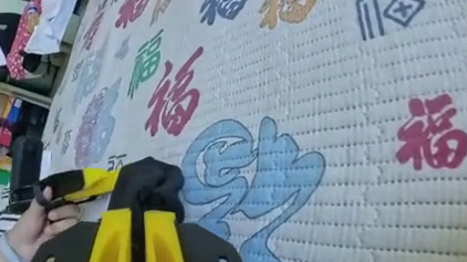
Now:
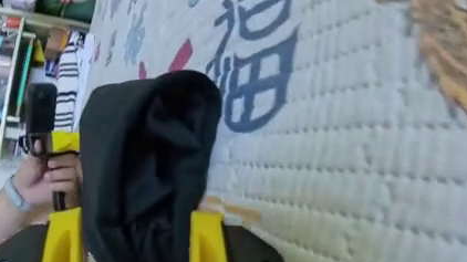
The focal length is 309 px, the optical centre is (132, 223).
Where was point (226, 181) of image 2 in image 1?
out of view
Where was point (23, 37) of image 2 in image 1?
out of view
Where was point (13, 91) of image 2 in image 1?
out of view
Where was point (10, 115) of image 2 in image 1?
out of view
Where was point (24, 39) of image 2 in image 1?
out of view
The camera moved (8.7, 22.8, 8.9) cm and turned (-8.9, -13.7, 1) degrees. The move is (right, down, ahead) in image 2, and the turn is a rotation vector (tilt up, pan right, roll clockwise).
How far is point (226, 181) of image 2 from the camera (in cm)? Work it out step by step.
Same point in image 1: out of view, so can't triangulate
Estimated depth: about 17.2 cm
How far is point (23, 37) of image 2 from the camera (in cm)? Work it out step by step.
Same point in image 1: out of view, so can't triangulate
Estimated depth: about 258.2 cm
